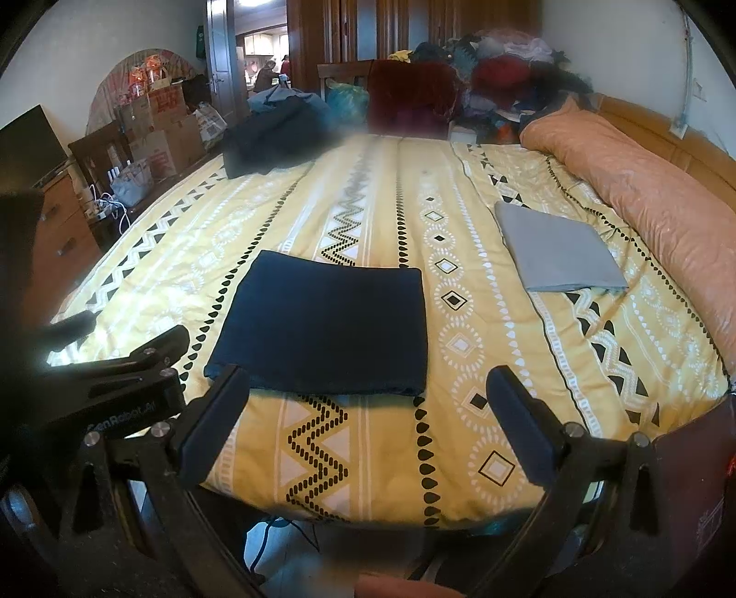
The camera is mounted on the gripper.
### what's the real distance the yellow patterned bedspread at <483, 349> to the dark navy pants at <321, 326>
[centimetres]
about 24.8 centimetres

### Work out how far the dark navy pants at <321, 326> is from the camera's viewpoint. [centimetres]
about 39.6 centimetres

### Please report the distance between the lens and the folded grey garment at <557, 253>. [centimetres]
about 54.9 centimetres

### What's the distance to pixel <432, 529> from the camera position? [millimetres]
about 238 millimetres

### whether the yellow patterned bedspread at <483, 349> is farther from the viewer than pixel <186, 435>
yes

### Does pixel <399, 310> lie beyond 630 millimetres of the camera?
no

